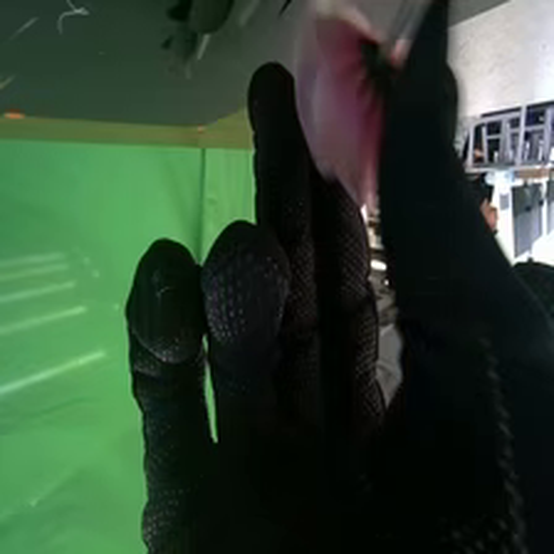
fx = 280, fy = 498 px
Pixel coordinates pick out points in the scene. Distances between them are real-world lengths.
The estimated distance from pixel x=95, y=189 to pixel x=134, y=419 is 506 millimetres.
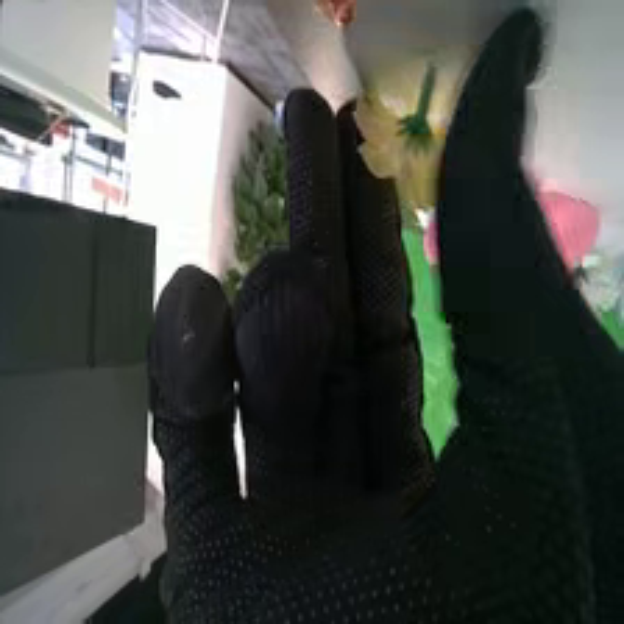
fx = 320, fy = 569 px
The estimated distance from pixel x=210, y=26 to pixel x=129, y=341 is 1903 millimetres.
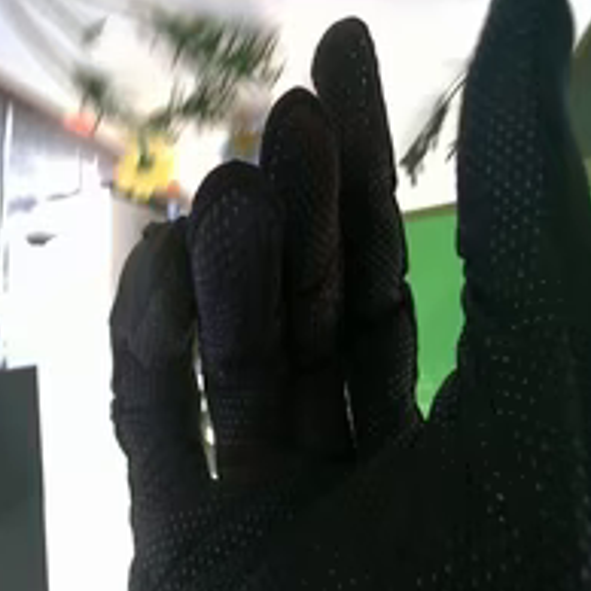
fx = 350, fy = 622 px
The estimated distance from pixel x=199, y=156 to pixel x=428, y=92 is 172 millimetres.
